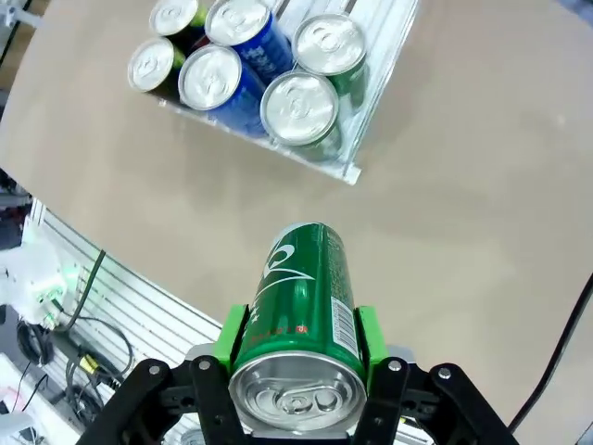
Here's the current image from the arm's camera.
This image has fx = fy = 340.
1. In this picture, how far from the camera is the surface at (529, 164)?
It's roughly 30.8cm from the lens.
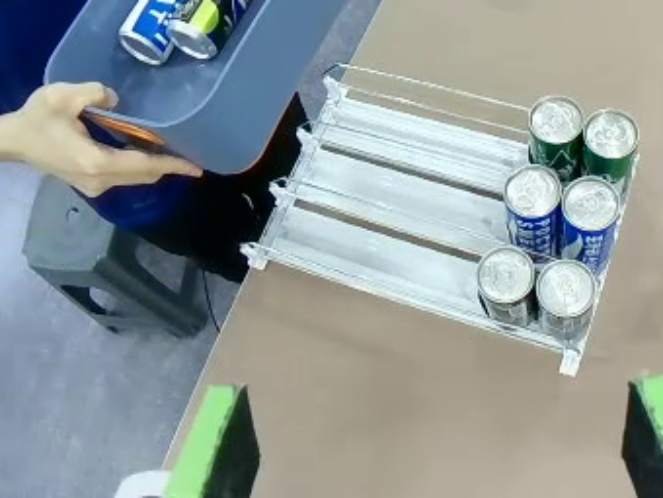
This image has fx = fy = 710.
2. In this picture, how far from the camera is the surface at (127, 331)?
It's roughly 187.6cm from the lens.
